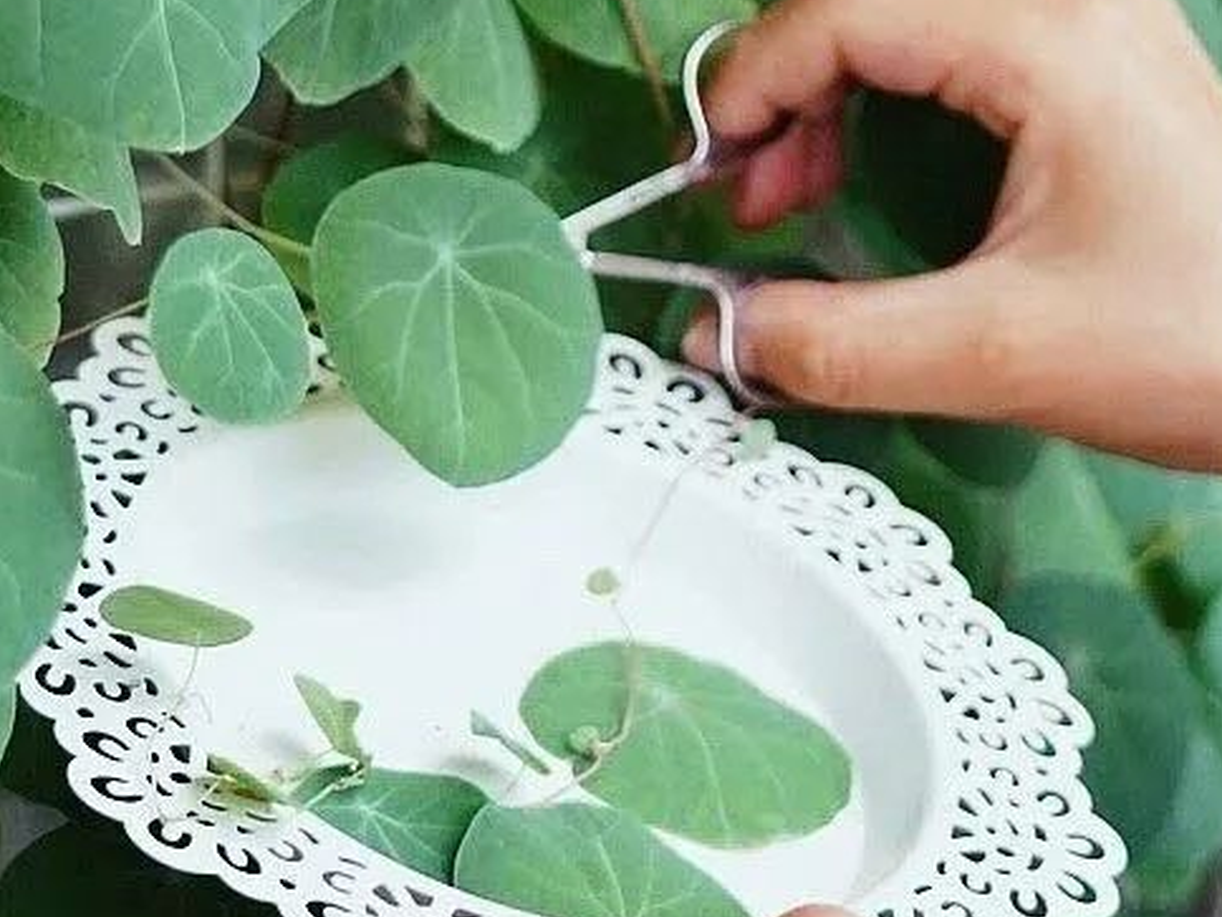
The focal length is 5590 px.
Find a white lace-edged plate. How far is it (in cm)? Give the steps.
Location: (480, 635)
Edges: (82, 569), (1117, 842)
Span in pixels = sqrt((1117 - 82)^2 + (842 - 569)^2) = 1070 px
Physical span ≈ 19.0 cm
Depth = focal length * physical span / span in pixels = 5590 * 19.0 / 1070 = 99.3 cm
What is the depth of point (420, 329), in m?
0.982
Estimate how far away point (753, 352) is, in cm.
106.3
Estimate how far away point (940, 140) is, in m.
1.123
